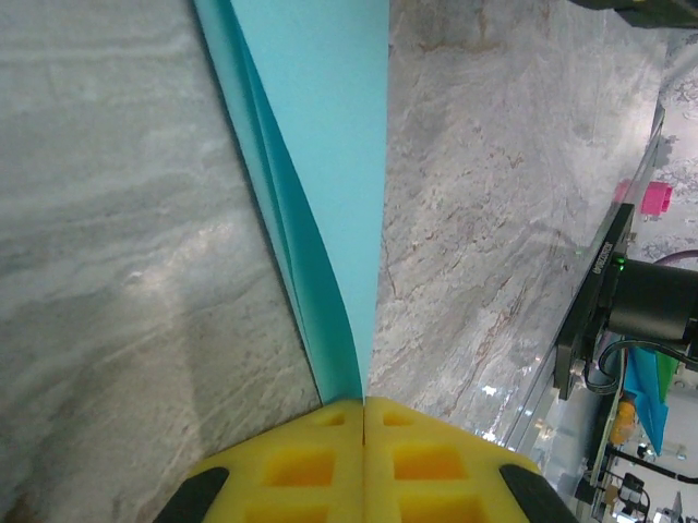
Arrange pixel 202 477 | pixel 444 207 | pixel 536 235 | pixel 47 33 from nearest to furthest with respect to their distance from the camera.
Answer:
pixel 47 33 < pixel 202 477 < pixel 444 207 < pixel 536 235

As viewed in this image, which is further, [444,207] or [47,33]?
[444,207]

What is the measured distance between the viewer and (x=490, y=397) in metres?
0.187

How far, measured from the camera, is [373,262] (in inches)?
3.32

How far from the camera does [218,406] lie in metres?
0.067

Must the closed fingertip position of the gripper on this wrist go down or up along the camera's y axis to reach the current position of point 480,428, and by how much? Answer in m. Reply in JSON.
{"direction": "down", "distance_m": 0.038}

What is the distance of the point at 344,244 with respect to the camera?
77 mm

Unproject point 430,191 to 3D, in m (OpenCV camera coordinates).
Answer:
(0.019, -0.017, 0.106)

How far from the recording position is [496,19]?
0.373ft

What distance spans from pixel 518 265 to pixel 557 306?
10.5 centimetres

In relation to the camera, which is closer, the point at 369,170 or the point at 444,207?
the point at 369,170

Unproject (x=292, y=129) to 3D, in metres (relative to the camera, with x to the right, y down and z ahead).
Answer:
(-0.009, -0.020, 0.064)

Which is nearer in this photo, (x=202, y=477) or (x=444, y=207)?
(x=202, y=477)

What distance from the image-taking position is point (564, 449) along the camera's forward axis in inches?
16.90

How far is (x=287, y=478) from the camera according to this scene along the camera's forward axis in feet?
0.233

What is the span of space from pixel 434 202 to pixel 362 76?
0.141ft

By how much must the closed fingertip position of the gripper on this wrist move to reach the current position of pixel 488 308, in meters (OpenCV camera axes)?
(0.048, -0.018, 0.066)

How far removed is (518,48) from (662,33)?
13.33 inches

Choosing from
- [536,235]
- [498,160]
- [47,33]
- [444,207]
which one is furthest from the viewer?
[536,235]

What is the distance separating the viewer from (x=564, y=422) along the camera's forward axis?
37.7 centimetres

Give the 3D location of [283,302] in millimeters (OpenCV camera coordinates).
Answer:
(-12, 7, 74)

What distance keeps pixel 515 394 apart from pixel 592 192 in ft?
0.457

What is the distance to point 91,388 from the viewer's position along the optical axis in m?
0.051

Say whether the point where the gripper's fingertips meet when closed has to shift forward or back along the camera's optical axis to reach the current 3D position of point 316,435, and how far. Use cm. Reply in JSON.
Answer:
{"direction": "back", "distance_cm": 1.9}

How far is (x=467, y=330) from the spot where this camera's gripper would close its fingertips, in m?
0.067

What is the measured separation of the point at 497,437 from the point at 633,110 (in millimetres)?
276

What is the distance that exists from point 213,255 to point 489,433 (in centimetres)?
18.0
